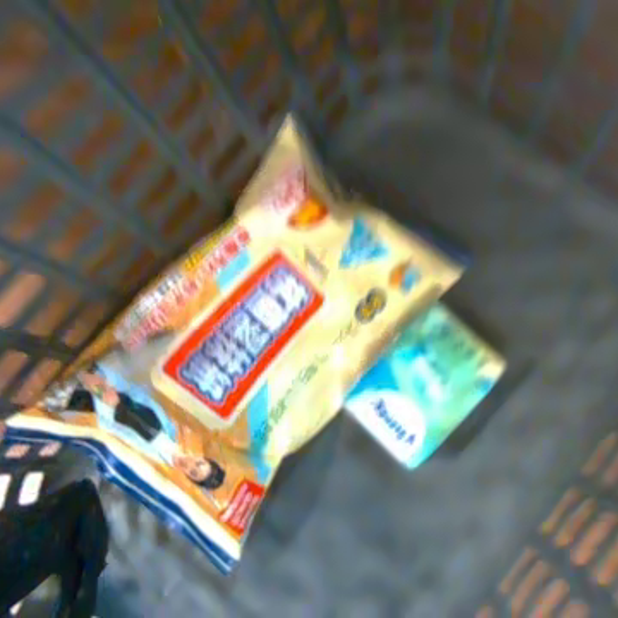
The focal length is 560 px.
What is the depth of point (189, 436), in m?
0.273
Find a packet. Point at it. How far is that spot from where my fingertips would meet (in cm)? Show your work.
Where the fingertips would meet: at (374, 507), depth ≈ 9.5 cm
Packet: at (208, 383), depth ≈ 28.2 cm
Forward = object depth - fingertip depth = 28.2 - 9.5 = 18.7 cm
Right of the fingertips ≈ -8.6 cm
Down from the fingertips ≈ 0.3 cm
Straight-line distance = √(forward² + right² + down²) = √(18.7² + (-8.6)² + 0.3²) = 20.6 cm
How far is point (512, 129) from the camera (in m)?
0.323
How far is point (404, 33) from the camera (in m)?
0.313
